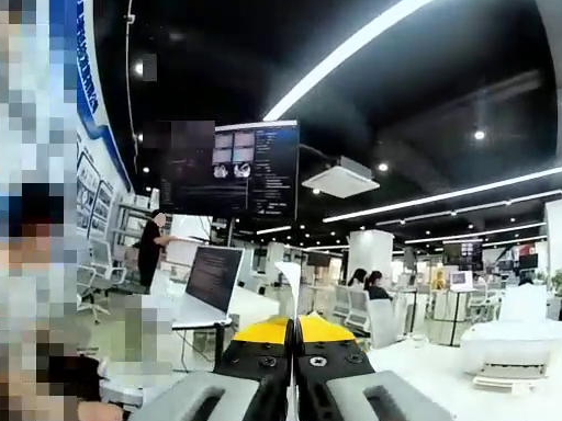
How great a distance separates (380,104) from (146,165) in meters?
4.420

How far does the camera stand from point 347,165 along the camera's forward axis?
10.365ft

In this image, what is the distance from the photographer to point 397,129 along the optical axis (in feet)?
8.450

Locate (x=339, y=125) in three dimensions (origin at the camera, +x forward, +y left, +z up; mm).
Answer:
(2775, -748, 1103)

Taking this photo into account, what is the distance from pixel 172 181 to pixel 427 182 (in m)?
4.134

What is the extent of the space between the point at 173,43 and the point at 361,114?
2281 millimetres

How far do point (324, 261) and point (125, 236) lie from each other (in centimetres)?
452.0

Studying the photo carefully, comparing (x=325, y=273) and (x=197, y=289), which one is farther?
(x=325, y=273)

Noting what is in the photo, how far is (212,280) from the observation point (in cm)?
79.1

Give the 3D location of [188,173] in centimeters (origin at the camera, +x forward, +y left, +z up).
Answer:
(87.6, 37.6, 14.9)

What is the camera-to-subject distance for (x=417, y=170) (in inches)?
130.26

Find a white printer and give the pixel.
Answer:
(517, 343)

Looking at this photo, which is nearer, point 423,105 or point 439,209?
point 423,105

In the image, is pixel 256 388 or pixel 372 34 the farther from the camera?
pixel 372 34

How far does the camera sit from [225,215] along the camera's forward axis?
83.5 centimetres

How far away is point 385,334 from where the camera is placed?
4.635 ft

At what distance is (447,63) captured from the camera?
55.71 inches

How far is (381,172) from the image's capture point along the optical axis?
362.1cm
